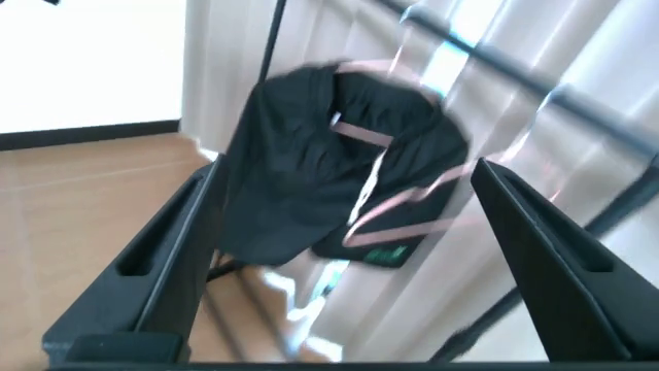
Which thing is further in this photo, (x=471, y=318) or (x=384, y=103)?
(x=471, y=318)

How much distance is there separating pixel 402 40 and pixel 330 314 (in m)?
0.90

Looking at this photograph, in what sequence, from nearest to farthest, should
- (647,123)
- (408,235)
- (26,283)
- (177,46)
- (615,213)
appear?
(615,213), (647,123), (408,235), (26,283), (177,46)

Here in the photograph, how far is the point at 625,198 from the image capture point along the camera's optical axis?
1.109 ft

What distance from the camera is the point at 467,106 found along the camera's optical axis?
25.65 inches

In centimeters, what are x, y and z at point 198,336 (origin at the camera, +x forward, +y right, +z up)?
(117.8, -46.3, -54.4)

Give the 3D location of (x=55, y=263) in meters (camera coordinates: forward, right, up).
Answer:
(1.197, -0.997, -0.289)

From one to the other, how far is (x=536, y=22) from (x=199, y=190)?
63.6cm

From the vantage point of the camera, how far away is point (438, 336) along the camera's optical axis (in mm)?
891

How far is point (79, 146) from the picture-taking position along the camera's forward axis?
1.65m

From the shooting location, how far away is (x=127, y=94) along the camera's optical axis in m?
1.62

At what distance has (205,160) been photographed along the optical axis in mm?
1891

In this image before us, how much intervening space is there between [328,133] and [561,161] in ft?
1.28

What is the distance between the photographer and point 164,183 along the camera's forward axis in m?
1.66

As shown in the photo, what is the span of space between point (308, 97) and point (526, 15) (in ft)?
1.27

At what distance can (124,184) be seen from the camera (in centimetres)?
157.1

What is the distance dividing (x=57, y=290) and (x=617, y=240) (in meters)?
1.55

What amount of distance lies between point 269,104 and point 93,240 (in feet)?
3.86

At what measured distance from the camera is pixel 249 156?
2.095ft

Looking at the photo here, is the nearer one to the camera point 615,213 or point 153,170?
point 615,213

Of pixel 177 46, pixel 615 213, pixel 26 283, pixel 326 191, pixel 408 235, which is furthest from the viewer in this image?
pixel 177 46

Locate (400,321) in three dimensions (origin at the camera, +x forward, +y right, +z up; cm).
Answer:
(93.8, 20.5, -38.7)
